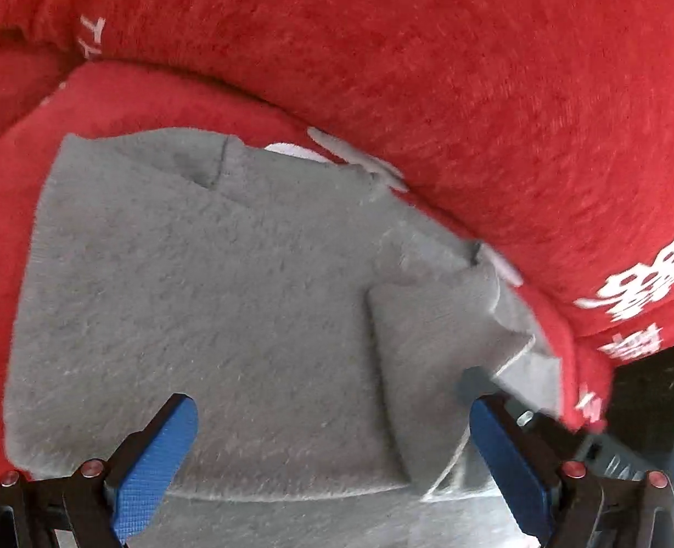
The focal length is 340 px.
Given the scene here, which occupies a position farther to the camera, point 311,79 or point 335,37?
point 311,79

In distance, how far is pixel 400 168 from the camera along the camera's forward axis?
244mm

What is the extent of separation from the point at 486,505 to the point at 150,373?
0.857ft

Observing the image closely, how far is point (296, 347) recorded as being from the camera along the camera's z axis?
16.3cm

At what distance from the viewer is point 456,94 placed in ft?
0.528

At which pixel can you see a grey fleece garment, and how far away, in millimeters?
[220,309], 141 millimeters

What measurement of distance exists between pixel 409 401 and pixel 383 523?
0.250ft

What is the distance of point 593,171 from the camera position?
0.591 feet

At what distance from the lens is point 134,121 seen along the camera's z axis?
6.35 inches

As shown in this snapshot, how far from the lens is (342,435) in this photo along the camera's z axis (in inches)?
6.38

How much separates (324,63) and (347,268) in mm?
120

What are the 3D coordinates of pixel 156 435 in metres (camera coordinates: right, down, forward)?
(-0.050, 0.044, 0.077)

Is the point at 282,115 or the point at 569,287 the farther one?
the point at 569,287

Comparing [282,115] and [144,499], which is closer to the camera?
[144,499]

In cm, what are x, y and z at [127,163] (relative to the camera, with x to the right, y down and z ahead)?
(-10.1, -5.6, 13.7)

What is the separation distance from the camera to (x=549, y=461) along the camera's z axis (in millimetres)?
61

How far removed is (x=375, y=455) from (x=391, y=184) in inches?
7.89

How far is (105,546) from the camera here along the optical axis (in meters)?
0.038
